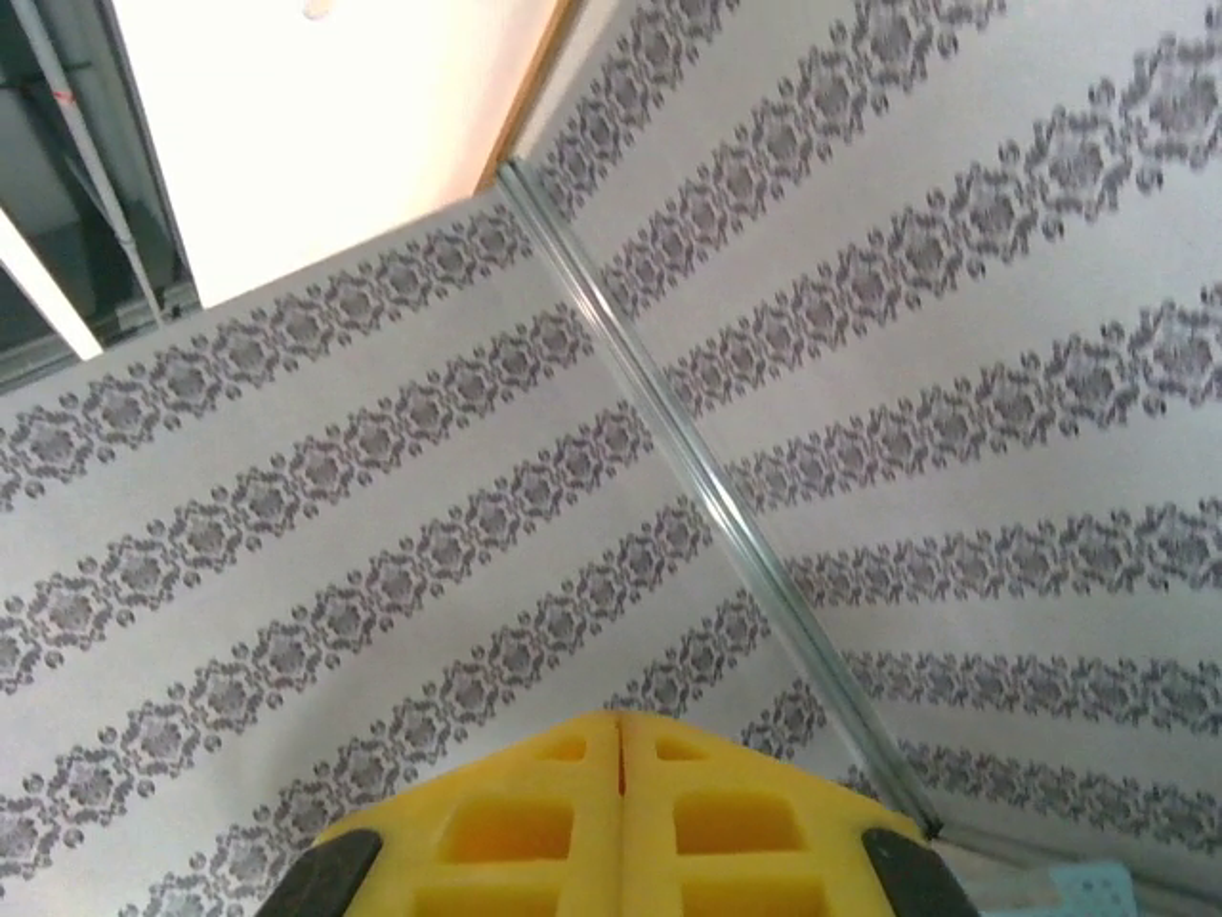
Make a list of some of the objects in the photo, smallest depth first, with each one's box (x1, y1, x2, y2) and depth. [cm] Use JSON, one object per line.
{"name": "silver metal pole", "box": [498, 160, 939, 835], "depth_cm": 90.4}
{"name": "silver metal pole", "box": [13, 0, 162, 327], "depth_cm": 186.3}

